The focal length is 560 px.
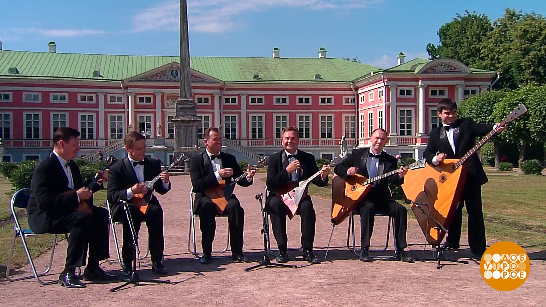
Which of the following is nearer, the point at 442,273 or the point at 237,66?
the point at 442,273

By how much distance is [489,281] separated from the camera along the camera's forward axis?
5.55 meters

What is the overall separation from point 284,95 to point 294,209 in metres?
37.5

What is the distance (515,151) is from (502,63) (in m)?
7.43

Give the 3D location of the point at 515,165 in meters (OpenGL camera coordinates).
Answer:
(16.81, -0.80, -39.09)

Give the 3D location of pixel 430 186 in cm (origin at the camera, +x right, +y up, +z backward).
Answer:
(196, -41, -701)

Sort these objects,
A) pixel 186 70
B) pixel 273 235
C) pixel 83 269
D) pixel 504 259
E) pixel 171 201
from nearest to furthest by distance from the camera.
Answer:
1. pixel 504 259
2. pixel 83 269
3. pixel 273 235
4. pixel 171 201
5. pixel 186 70

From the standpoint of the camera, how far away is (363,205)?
709 cm

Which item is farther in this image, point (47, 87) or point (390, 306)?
point (47, 87)

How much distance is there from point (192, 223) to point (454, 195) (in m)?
3.30

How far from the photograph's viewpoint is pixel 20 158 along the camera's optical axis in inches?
1624

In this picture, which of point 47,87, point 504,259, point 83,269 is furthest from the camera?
point 47,87

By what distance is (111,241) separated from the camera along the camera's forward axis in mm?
8602

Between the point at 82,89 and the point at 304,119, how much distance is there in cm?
1703

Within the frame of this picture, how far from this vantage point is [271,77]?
45.1 meters

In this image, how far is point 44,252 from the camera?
301 inches

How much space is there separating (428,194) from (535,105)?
27165 mm

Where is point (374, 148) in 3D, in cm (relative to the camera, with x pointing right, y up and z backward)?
(129, 7, -717)

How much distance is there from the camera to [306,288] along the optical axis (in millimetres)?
5445

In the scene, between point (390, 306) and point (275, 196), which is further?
point (275, 196)

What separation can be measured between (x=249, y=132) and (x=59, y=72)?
597 inches

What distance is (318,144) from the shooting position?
44.6 meters

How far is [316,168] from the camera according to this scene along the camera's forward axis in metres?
7.39
